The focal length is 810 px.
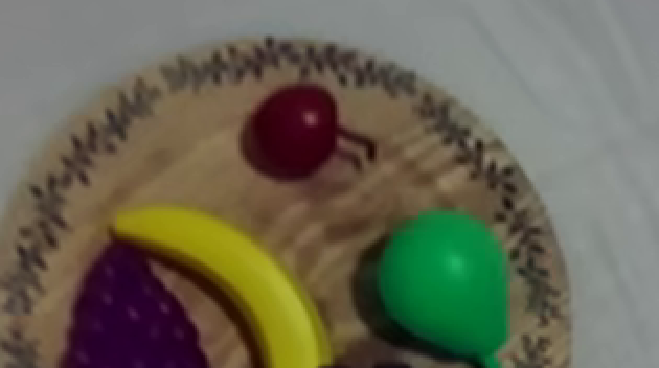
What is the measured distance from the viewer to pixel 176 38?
0.503 m

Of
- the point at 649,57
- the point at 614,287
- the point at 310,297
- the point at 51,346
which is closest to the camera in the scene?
the point at 51,346

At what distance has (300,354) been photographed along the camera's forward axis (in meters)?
0.398

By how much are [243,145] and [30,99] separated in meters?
0.135

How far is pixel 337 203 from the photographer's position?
1.554 feet

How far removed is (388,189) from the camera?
48.1cm

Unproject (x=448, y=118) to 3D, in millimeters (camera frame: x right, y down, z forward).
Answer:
(74, -41, 500)

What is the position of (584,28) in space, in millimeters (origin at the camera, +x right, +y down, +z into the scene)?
(187, -117, 569)

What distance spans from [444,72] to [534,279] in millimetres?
151

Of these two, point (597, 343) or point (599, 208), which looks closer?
point (597, 343)

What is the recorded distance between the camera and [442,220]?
417 mm

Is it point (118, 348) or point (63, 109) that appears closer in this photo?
point (118, 348)

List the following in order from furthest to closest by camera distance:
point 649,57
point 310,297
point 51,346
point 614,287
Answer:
point 649,57 > point 614,287 > point 310,297 > point 51,346

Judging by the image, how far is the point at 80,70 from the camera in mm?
483

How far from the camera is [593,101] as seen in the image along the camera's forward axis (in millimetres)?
544

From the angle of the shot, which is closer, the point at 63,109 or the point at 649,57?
the point at 63,109

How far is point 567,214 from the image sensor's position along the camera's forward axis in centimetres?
50.3

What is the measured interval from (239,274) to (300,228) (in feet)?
0.220

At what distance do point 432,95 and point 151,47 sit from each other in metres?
0.178

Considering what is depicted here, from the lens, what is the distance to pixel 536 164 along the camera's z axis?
51.4 centimetres

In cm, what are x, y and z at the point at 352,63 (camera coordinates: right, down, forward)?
(1.4, -7.5, 50.2)

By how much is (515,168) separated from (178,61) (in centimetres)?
21.5

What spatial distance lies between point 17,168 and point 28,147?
0.047 feet
